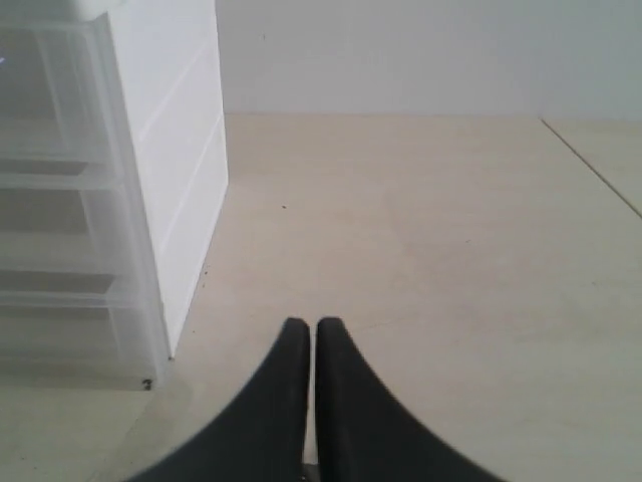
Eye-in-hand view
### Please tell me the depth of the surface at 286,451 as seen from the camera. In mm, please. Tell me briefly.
Along the camera's viewing axis, the surface at 286,451 is 66 mm out.

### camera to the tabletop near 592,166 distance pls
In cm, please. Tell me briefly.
Measured from the camera, the tabletop near 592,166 is 55.4 cm away.

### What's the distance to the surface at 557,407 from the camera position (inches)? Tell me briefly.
The surface at 557,407 lies at roughly 11.5 in from the camera.

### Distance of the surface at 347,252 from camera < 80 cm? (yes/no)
yes

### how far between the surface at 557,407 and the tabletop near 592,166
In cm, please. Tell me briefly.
Measured point to point, the surface at 557,407 and the tabletop near 592,166 are 35.3 cm apart.

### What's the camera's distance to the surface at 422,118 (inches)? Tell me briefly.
The estimated depth of the surface at 422,118 from the camera is 25.7 in.

